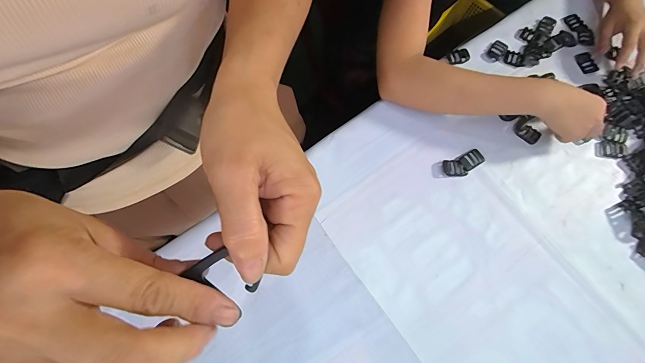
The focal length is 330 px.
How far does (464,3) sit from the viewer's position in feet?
2.680

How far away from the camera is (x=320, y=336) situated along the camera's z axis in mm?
432

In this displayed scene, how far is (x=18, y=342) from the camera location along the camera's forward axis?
118 mm

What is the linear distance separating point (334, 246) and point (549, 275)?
0.995 feet

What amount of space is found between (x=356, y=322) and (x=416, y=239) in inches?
5.51

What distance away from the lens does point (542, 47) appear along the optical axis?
0.582 m

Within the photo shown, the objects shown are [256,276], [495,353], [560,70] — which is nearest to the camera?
[256,276]

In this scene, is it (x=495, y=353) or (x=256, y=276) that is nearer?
(x=256, y=276)

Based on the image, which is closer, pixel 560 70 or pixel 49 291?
pixel 49 291

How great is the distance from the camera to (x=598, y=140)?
0.532 metres

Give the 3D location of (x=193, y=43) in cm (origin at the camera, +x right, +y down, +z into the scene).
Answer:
(-10.3, -11.0, 26.7)

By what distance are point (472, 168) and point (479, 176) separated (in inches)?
0.66

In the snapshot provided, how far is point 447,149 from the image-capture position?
51.0 cm

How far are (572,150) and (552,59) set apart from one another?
0.164 metres

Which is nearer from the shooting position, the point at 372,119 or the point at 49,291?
the point at 49,291

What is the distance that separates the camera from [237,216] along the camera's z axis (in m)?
0.154

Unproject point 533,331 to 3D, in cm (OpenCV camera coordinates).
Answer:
(27.8, 19.7, 44.1)

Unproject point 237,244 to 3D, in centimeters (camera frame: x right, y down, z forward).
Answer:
(-4.0, 3.0, 15.5)

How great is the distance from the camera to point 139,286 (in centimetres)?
13.8

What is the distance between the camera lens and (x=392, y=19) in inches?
19.60

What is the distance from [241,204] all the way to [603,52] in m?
0.721

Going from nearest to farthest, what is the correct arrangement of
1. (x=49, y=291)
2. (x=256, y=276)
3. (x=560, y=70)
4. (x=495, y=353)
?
1. (x=49, y=291)
2. (x=256, y=276)
3. (x=495, y=353)
4. (x=560, y=70)

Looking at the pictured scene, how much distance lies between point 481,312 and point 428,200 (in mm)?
162
